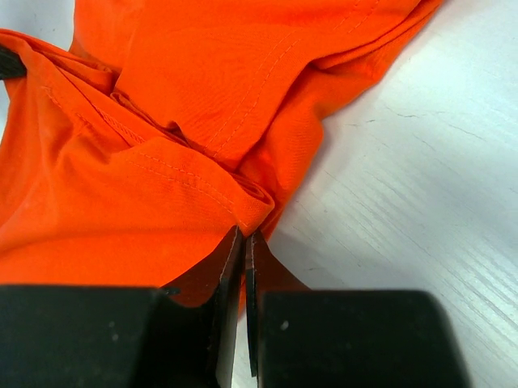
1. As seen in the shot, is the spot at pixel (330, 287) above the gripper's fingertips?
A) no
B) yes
A
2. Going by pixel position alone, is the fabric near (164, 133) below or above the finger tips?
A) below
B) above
B
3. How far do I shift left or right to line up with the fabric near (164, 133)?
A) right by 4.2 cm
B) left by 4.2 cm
B
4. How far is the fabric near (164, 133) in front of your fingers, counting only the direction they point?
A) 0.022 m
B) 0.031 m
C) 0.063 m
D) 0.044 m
D
